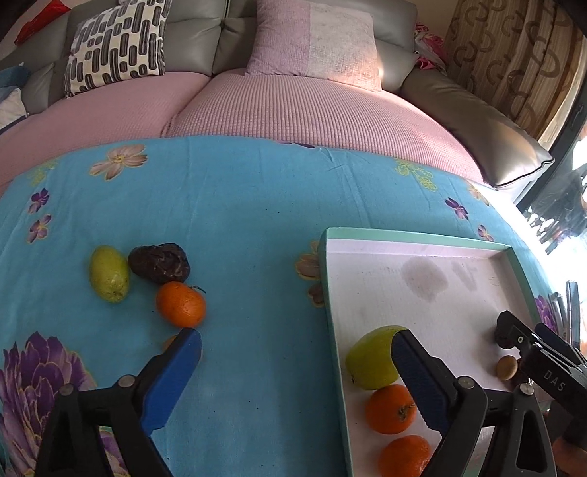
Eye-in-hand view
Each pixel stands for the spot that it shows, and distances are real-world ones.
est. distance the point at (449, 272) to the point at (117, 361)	0.320 m.
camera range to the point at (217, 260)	0.194 m.
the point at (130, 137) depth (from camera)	0.340 m.
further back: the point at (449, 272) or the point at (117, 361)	The point at (449, 272).
